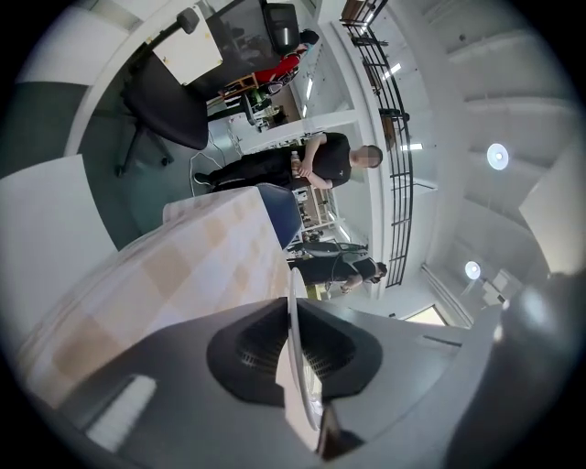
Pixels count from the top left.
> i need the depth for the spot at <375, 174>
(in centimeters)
250.0 centimeters
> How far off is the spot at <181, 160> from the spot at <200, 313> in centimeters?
128.5 centimeters
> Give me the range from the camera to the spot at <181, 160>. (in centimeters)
85.6 centimeters
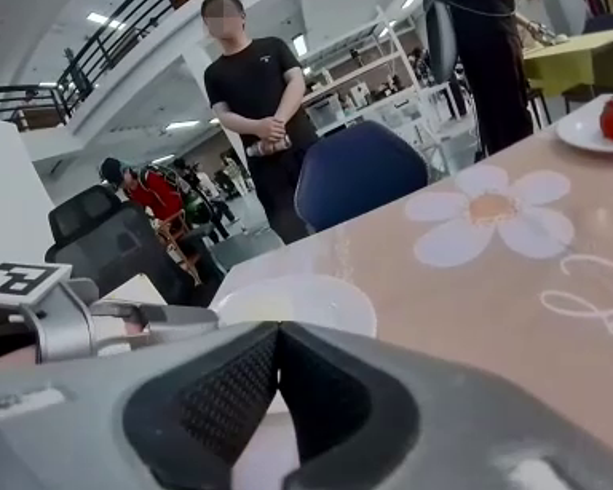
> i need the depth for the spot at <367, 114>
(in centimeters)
241.1 centimeters
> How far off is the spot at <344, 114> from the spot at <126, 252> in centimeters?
235.1 centimeters
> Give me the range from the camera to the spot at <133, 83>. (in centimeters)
207.7 centimeters
